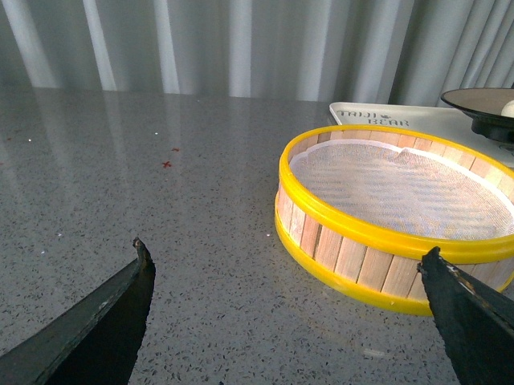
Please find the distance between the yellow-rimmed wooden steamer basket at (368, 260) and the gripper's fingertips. approximately 14.0 centimeters
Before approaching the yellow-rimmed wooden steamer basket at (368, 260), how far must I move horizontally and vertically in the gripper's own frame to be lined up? right by 6.9 centimeters, then down by 7.9 centimeters
